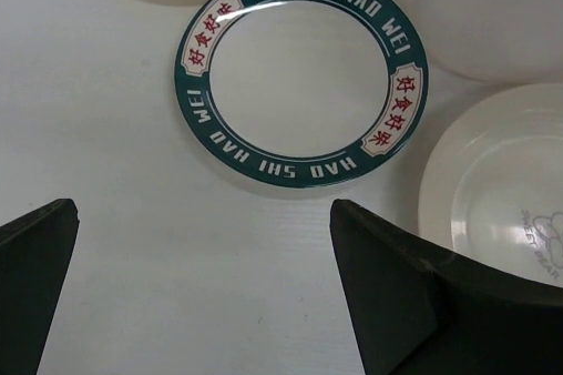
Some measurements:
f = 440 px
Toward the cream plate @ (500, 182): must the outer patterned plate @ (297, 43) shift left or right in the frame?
right
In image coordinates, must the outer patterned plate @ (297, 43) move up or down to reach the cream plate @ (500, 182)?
down
